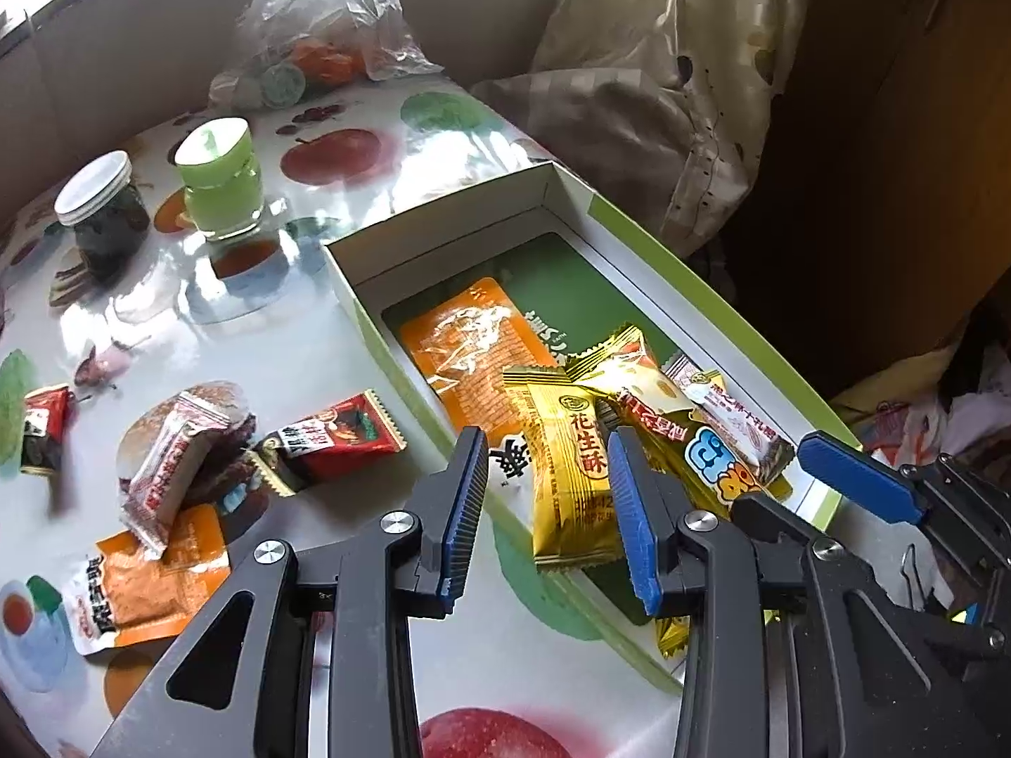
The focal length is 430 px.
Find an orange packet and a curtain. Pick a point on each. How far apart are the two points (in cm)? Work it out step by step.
Orange packet: pixel (470, 351), depth ≈ 19.3 cm
Curtain: pixel (674, 69), depth ≈ 48.5 cm
Gap in the image plane ≈ 41.4 cm
Depth gap = 48.5 − 19.3 = 29.2 cm
Total distance = √(gap in the image plane² + depth gap²) = √(41.4² + 29.2²) = 50.7 cm
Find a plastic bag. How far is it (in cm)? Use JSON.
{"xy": [323, 34], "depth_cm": 28.8}
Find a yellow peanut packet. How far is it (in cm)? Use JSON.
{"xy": [572, 477], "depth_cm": 13.6}
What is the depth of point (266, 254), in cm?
22.0
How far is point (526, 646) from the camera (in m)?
0.133
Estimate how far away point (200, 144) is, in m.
0.181
